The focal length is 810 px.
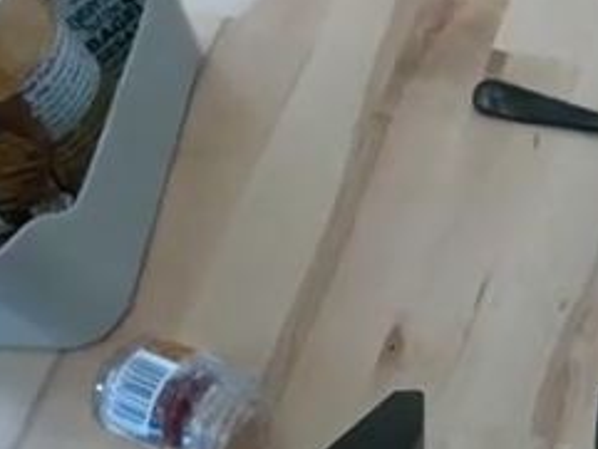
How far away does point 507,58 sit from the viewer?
1.217 feet

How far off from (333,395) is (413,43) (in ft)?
0.59

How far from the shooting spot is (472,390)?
0.29 m

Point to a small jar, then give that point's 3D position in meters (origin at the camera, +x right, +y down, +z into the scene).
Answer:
(177,403), at (-0.042, 0.063, 0.292)

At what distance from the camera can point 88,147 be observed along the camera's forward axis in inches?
13.83

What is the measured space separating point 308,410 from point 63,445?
0.10 meters

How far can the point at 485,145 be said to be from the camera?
35.0 centimetres

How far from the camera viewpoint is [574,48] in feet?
1.19

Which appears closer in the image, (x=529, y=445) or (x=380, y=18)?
(x=529, y=445)

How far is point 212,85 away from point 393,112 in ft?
0.32

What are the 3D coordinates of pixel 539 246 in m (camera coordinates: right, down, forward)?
(0.098, 0.009, 0.317)

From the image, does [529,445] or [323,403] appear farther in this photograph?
[323,403]

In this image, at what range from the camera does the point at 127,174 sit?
360 millimetres

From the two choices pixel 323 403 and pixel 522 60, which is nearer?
pixel 323 403

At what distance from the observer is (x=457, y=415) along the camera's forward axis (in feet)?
0.96

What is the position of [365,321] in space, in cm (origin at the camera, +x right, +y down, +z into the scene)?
(2.8, 3.9, 32.5)

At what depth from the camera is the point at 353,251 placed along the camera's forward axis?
34.3cm

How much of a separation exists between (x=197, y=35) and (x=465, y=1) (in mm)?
140
